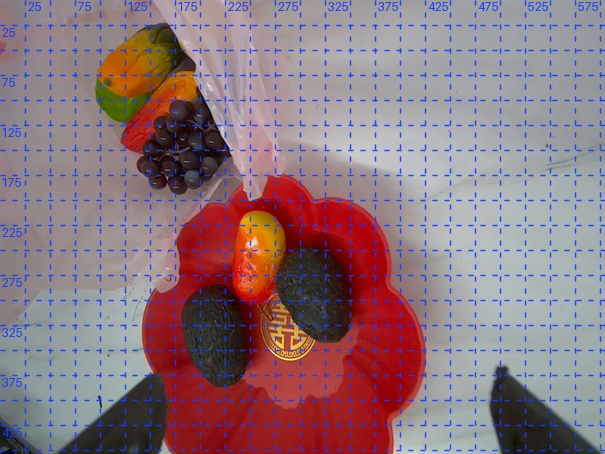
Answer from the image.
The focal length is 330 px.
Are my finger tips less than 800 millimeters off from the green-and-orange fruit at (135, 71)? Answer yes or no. Yes
